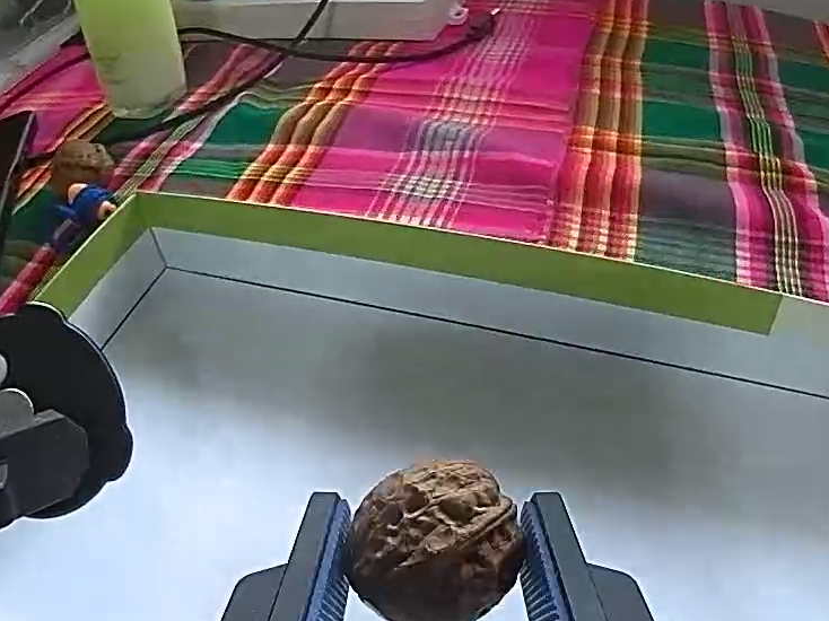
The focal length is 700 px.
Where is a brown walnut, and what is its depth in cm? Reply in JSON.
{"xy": [434, 561], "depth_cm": 10.4}
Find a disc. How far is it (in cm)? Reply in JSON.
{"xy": [76, 374], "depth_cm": 14.0}
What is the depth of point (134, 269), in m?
0.224
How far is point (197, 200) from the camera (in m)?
0.210
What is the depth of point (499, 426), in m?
0.185
